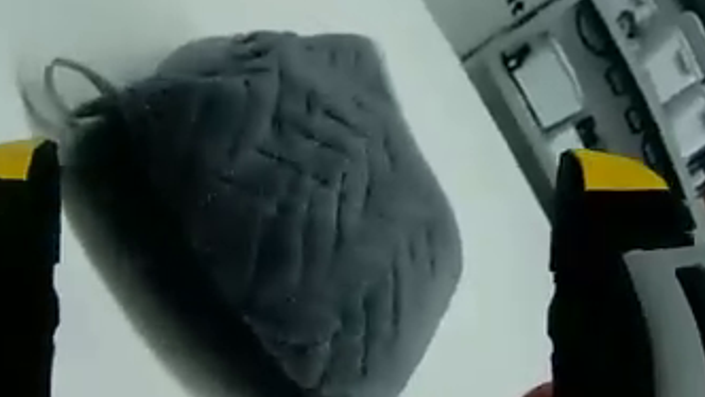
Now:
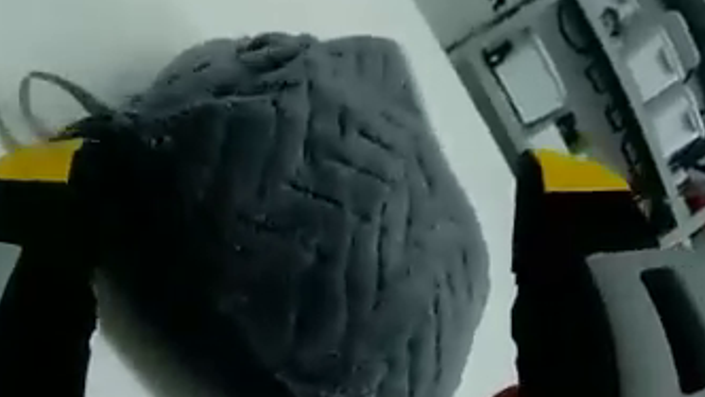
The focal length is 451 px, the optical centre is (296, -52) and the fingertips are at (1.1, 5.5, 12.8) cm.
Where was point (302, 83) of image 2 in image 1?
[273, 69]
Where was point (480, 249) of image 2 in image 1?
[449, 227]
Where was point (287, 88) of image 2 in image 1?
[259, 72]
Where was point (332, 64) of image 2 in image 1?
[304, 56]
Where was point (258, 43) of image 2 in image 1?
[248, 39]
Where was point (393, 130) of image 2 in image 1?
[362, 114]
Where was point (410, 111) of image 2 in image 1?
[382, 98]
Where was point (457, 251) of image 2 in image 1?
[421, 225]
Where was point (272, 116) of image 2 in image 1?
[243, 94]
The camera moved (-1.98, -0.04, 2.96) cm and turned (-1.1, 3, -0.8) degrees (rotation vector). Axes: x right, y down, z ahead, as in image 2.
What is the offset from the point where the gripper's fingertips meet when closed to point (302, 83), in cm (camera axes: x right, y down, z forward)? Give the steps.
Same point in image 1: (273, 69)
Lens distortion: small
Corrected for the turn = (273, 69) rotated by (1.1, -3, 0.8) degrees = (248, 60)
Parallax in x = 248 − 302 = -54 px
Pixels from centre = 248 − 296 = -48 px
Depth = (focal length × move right − pixels from centre × move ahead) / parallax = (451 × (-1.98) − (-48) × 2.96) / (-54) = (-892.98 − (-142.08)) / (-54) = -750.9 / (-54) = 13.9 cm
Right of the camera = (x − centre x) × depth / focal length = (302 − 296) × 13.9 / 451 = 0.2 cm
Down from the camera = (y − centre y) × depth / focal length = (83 − (-52)) × 13.9 / 451 = 4.2 cm
From the fingertips = (right, down, depth) − fingertips = (0.2, 4.2, 13.9) − (1.1, 5.5, 12.8) = (-0.9, -1.3, 1.1) cm
Between the fingers? maybe
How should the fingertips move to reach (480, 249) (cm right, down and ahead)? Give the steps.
Same point in image 1: (449, 227)
Lens distortion: too large to triangulate
Depth ≈ 15.7 cm
Right of the camera ≈ 8.3 cm
Down from the camera ≈ 13.6 cm
From the fingertips = (right, down, depth) − fingertips = (8.3, 13.6, 15.7) − (1.1, 5.5, 12.8) = (7.2, 8.1, 2.9) cm
Between the fingers? no
